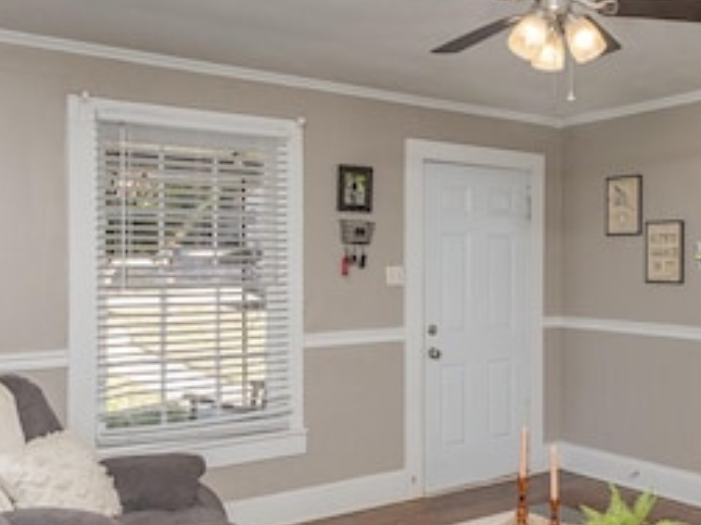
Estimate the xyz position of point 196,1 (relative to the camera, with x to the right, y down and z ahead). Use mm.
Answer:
(-534, -971, 3420)

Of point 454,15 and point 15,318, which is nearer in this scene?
point 454,15

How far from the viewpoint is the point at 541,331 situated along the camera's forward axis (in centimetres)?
545

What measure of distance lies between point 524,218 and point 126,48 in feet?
8.06

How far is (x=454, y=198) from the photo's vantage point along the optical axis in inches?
202

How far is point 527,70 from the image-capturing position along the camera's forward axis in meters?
4.22

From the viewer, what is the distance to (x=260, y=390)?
4.63 metres

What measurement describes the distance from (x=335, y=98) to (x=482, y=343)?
170cm

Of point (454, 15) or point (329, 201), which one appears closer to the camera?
point (454, 15)

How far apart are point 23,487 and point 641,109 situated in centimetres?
366

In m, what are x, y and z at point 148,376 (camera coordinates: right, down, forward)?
(-0.89, 0.53, 4.36)

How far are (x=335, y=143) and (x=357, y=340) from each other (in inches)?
42.7

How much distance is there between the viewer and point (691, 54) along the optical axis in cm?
372

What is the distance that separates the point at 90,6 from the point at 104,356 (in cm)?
157

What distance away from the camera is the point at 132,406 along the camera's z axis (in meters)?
4.34

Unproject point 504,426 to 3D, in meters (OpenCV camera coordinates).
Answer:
(0.98, 1.03, 5.30)

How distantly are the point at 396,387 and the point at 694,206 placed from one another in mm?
1978

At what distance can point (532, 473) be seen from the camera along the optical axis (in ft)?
17.6

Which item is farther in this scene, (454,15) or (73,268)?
(73,268)

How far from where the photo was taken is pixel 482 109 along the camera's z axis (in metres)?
5.17

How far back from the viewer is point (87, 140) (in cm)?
421
